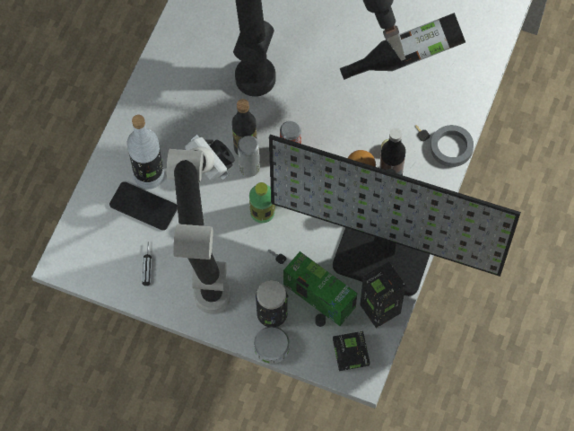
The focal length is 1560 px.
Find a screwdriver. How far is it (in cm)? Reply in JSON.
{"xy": [146, 268], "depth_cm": 382.6}
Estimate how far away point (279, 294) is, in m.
3.67
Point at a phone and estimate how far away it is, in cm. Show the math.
Pixel: (143, 206)
Opposite edges: (114, 193), (171, 218)
Span in pixels = sqrt((171 - 114)^2 + (218 - 193)^2) = 62 px
Actual span ≈ 15.9 cm
Depth = focal length * actual span / span in pixels = 1560 * 15.9 / 62 = 400.1 cm
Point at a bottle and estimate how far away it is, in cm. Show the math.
Pixel: (393, 153)
Opposite edges: (381, 149), (404, 151)
Span in pixels = sqrt((404 - 381)^2 + (151 - 149)^2) = 23 px
Actual span ≈ 5.7 cm
Depth = focal length * actual span / span in pixels = 1560 * 5.7 / 23 = 386.6 cm
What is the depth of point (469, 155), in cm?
394.3
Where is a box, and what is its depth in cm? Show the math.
Pixel: (319, 288)
Opposite edges: (288, 265), (351, 311)
Span in pixels = sqrt((351 - 288)^2 + (311 - 265)^2) = 78 px
Actual span ≈ 18.7 cm
Depth = focal length * actual span / span in pixels = 1560 * 18.7 / 78 = 374.0 cm
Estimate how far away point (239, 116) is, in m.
3.80
